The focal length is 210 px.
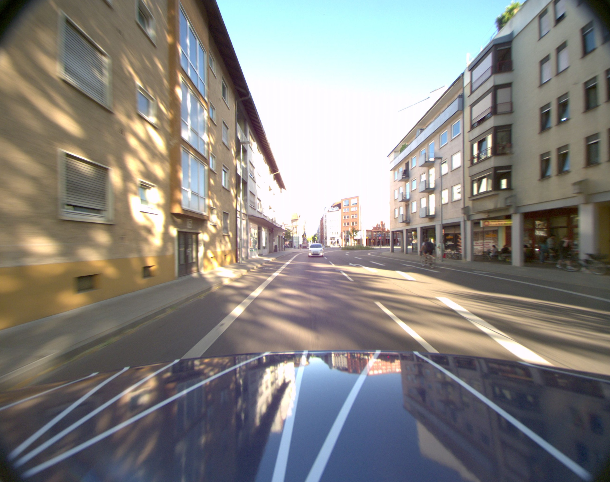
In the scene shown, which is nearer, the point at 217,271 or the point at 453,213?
the point at 217,271

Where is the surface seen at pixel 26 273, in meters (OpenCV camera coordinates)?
(-5.20, 0.56, 3.97)

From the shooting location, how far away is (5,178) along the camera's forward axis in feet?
12.2

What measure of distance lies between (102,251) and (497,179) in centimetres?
1990

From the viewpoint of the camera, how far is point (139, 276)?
6.66 m

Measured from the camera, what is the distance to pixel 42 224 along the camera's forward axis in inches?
167

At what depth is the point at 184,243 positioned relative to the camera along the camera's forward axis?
10.4 m

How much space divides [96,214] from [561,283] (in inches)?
655

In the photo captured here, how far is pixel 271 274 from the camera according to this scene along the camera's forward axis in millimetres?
11362

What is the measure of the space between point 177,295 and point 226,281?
8.12 feet

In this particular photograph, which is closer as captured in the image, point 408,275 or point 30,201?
point 30,201

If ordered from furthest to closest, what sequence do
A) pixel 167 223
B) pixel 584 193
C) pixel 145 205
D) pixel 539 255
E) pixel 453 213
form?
pixel 453 213, pixel 539 255, pixel 584 193, pixel 167 223, pixel 145 205

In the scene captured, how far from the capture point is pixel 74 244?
4.80 meters

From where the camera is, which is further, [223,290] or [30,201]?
[223,290]

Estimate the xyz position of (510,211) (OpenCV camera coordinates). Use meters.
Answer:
(13.12, -2.03, 13.75)

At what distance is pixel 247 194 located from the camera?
61.1 feet

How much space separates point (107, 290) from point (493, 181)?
20.2 metres

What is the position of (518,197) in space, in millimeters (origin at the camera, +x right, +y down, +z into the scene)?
(13155, -2846, 13286)

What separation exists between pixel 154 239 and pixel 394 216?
3198 centimetres

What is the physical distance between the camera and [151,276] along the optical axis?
721cm

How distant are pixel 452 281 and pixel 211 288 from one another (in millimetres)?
10004

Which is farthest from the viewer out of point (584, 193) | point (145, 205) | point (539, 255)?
point (539, 255)

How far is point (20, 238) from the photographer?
389 cm
